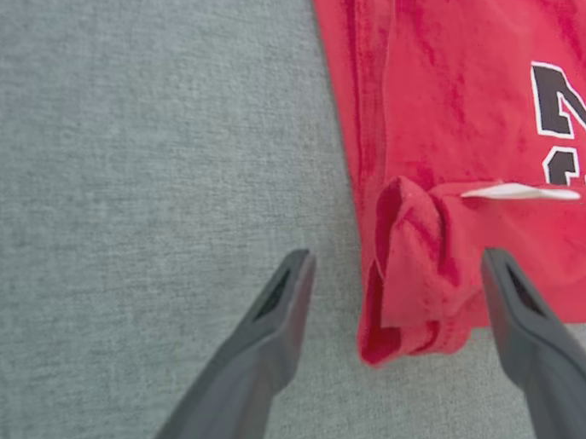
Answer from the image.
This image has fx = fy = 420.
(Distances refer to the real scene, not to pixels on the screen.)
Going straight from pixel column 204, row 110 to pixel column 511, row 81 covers 12.8 centimeters.
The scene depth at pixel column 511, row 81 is 17.1 centimeters.
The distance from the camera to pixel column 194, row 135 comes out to 14.7 centimeters.
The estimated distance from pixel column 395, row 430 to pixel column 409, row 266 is 6.9 centimeters.
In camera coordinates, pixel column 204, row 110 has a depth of 14.9 centimeters.
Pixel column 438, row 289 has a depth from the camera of 13.1 centimeters.
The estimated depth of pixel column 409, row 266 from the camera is 13.1 centimeters.
